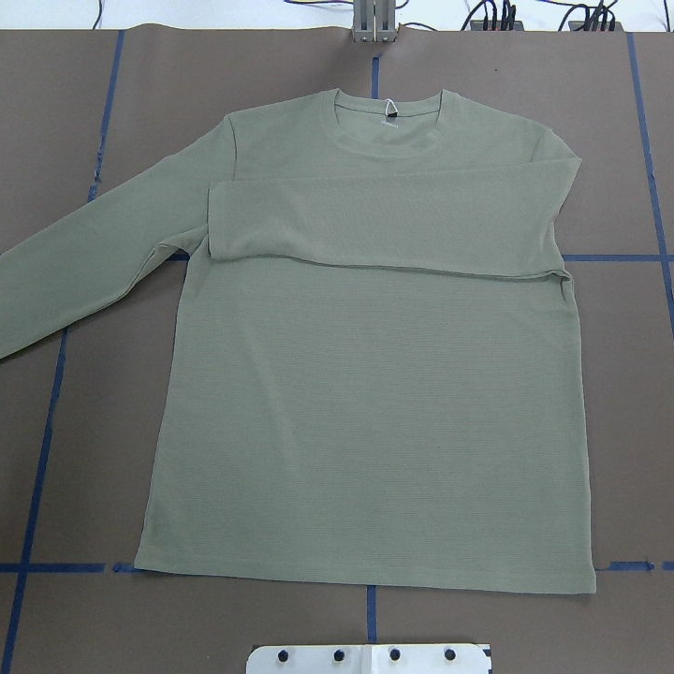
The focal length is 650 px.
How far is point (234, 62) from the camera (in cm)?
102.0
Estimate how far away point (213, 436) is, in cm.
80.7
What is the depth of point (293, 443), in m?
0.81
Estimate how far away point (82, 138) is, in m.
0.97
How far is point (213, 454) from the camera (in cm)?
80.0
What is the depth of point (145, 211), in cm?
92.4
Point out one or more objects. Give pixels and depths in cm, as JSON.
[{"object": "aluminium frame post", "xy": [373, 21], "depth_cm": 98.9}]
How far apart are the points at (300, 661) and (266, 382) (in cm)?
32.2
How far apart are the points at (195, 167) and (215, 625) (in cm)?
61.1
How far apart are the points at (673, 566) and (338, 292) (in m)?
0.53
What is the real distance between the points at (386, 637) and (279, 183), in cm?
61.2
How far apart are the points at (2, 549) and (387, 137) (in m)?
0.73
